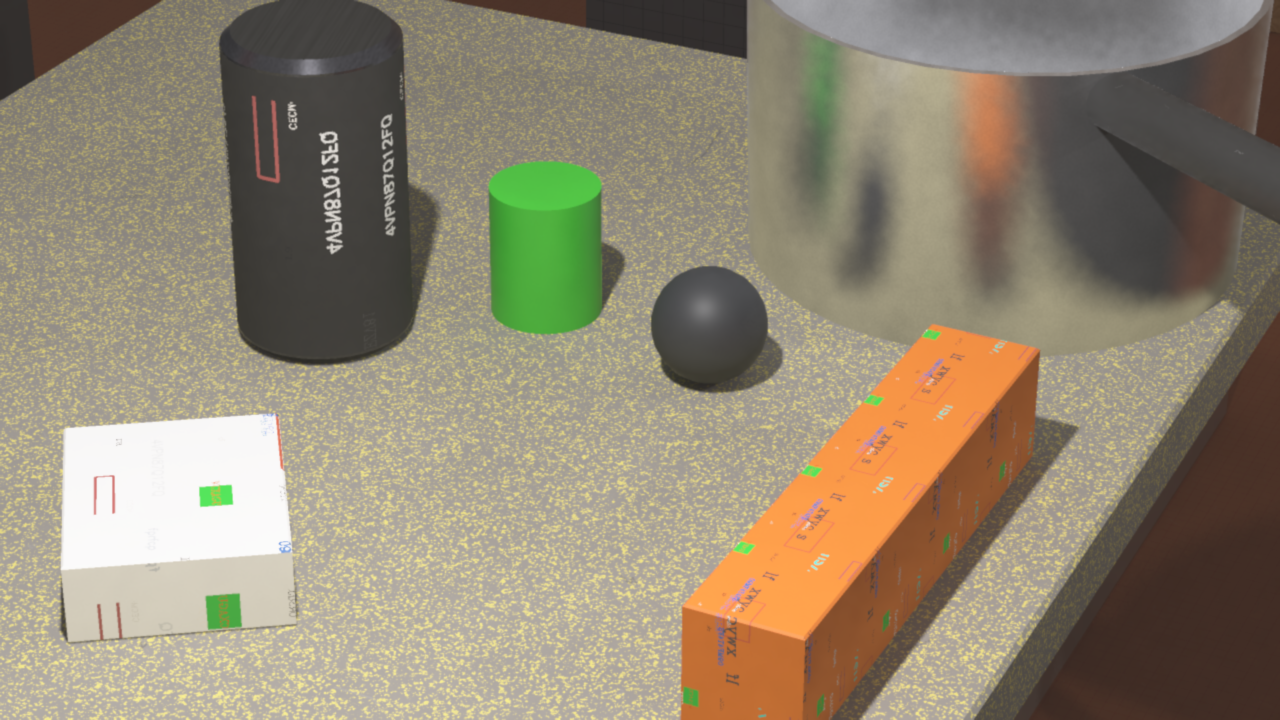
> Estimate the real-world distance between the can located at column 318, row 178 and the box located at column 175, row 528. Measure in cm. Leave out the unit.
16.8
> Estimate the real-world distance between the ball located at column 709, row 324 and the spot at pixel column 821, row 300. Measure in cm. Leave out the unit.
8.3
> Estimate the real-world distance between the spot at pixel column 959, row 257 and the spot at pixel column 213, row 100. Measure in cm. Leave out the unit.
38.1
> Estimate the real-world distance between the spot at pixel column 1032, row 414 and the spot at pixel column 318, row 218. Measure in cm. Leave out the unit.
26.4
